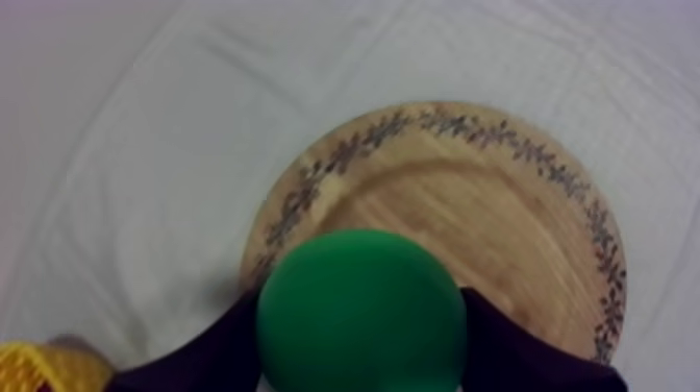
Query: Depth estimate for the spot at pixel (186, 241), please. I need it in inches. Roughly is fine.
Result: 13 inches
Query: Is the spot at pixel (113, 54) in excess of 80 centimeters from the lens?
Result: no
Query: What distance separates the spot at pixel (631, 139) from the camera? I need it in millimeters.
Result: 301 millimeters
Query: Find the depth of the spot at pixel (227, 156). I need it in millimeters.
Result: 345 millimeters
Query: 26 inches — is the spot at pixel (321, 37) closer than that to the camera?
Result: yes
